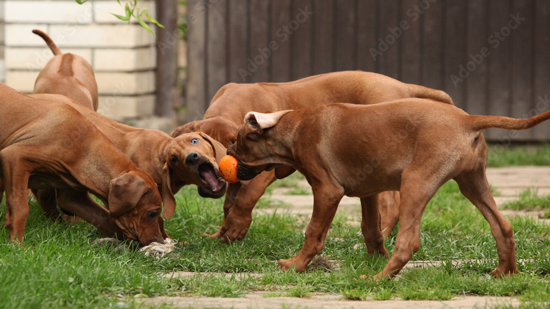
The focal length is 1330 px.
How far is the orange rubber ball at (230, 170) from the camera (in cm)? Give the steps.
Edges: (229, 154), (232, 183)
Physical size ≈ 19.7 cm
Apparent size = √((232 − 229)² + (183 − 154)²) = 29 px
Distance from the camera = focal length × physical size / apparent size = 1330 × 19.7 / 29 = 903.5 cm
